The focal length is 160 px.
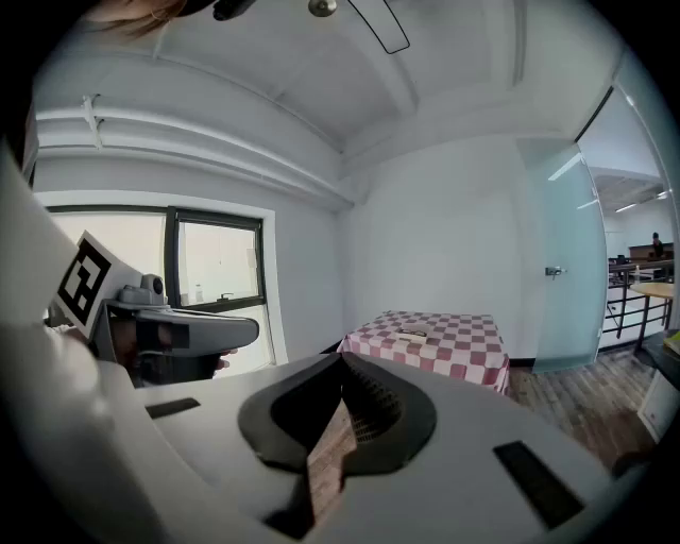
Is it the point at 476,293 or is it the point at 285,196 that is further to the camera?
the point at 285,196

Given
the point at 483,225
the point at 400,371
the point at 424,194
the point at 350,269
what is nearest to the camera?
the point at 400,371

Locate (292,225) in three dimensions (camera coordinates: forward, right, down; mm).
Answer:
(1685, -543, -524)

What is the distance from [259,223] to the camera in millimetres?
1624

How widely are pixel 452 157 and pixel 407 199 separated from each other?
2.310 feet

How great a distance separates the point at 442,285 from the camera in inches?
60.10

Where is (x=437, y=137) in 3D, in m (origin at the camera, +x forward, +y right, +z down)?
(1.403, 1.135, -1.621)

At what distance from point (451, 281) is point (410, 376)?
5.832ft

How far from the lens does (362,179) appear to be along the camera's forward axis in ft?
6.61

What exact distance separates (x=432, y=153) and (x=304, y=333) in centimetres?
254.9

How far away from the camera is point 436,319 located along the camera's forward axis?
986 mm

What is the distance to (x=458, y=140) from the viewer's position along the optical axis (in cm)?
124.4

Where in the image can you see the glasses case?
(412, 336)

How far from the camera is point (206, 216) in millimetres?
1158

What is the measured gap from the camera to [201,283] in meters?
1.17

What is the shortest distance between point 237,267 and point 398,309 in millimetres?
1855

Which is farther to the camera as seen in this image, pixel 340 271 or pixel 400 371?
pixel 340 271

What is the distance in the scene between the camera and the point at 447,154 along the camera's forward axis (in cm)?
134.6
